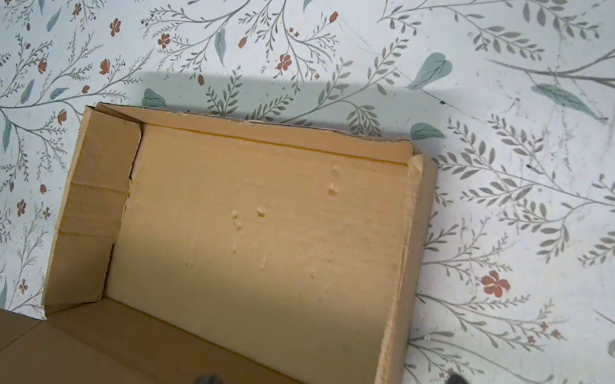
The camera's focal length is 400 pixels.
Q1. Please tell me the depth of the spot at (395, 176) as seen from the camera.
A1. Roughly 26.9 cm

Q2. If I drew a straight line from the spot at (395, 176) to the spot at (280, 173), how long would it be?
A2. Roughly 9.1 cm

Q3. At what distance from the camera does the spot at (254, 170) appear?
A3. Roughly 32.2 cm

